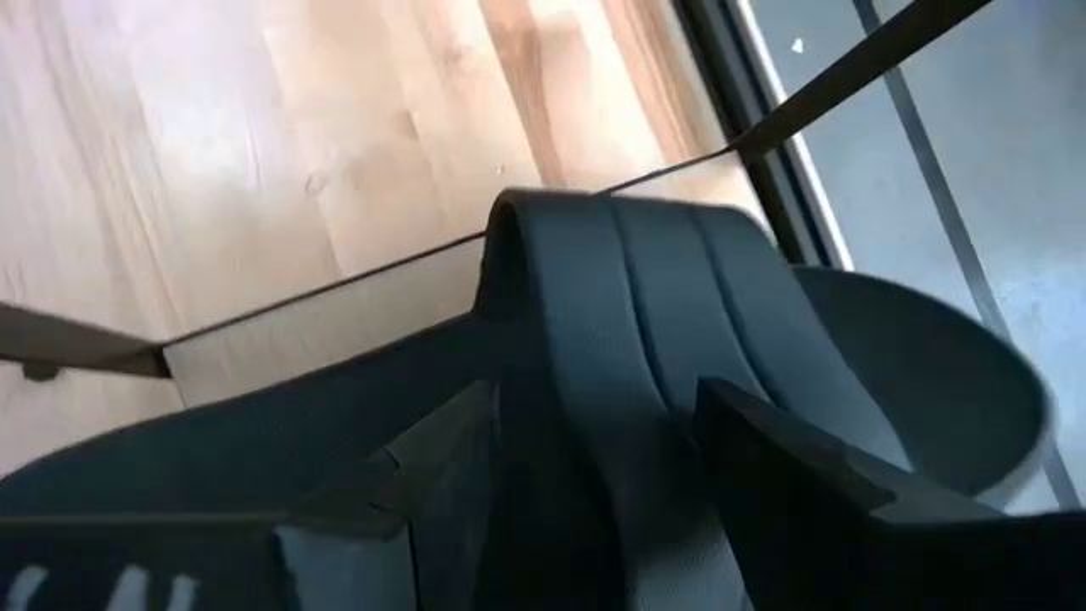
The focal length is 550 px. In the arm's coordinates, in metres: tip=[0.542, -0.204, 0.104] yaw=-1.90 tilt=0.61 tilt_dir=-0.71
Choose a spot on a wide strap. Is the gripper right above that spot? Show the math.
Wide strap: pixel (637, 340)
Where the gripper would land: (602, 399)
Gap right in the image ≈ 0.009 m
Gap up in the image ≈ 0.014 m
Image right, in the arm's axes = (cos(yaw), sin(yaw)) = (cos(-1.90), sin(-1.90)) = (-0.323, -0.946)
Image up, in the arm's axes = (-sin(yaw), cos(yaw)) = (0.946, -0.323)
Move = gap right × image right + gap up × image up = 0.009 × (-0.323, -0.946) + 0.014 × (0.946, -0.323) = (0.010, -0.013) m
Target = tip + move = (0.542, -0.204) + (0.010, -0.013) = (0.552, -0.217) m
Distance to move = √(0.010² + (-0.013)²) = 0.016 m
Lined up (within 0.02 m)? 0.016 < 0.02, so yes
